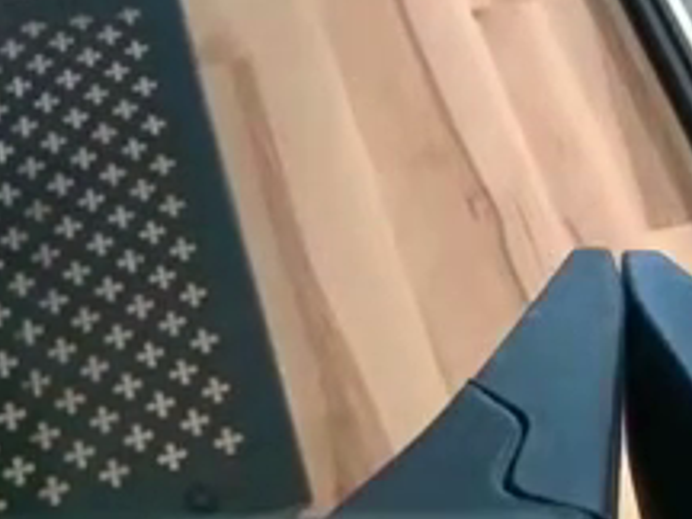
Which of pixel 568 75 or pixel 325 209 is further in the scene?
pixel 568 75

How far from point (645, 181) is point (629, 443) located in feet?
1.62

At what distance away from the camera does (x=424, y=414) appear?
0.50m

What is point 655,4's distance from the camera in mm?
607

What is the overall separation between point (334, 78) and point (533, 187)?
0.403 feet

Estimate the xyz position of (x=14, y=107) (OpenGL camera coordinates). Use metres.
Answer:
(-0.108, 0.052, -0.370)

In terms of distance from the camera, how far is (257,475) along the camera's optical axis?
1.066 feet

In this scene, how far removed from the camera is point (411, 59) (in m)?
0.58

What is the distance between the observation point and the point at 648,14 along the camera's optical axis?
1.985 feet

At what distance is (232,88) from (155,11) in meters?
0.17

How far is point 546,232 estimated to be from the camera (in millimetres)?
543

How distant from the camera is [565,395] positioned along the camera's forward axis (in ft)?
0.24

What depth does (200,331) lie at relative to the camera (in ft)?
1.12

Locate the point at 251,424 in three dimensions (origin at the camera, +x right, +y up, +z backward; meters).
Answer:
(-0.026, -0.048, -0.331)

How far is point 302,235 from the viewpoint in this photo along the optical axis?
53.0cm

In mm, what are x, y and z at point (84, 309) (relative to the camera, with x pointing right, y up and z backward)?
(-77, -14, -343)

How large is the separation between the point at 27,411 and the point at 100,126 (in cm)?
9.8

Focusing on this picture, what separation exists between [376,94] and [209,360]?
0.27 m

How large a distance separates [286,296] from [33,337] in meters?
0.19
